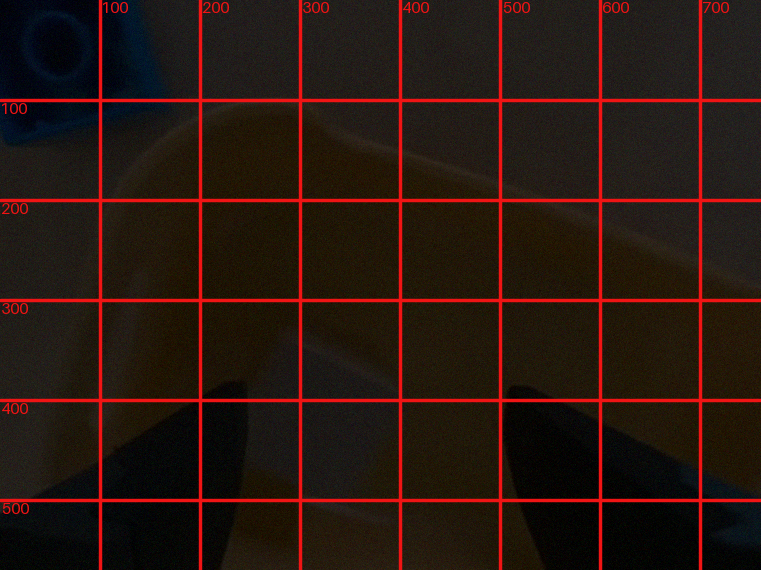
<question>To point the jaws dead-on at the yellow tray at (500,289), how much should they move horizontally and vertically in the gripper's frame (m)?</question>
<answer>right by 0.037 m, up by 0.007 m</answer>
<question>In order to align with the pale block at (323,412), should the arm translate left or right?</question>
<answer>left</answer>
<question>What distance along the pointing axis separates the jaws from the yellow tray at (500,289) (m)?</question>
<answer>0.054 m</answer>
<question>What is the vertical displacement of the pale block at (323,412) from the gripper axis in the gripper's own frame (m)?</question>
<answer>down by 0.013 m</answer>
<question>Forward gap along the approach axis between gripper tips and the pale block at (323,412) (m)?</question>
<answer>0.022 m</answer>
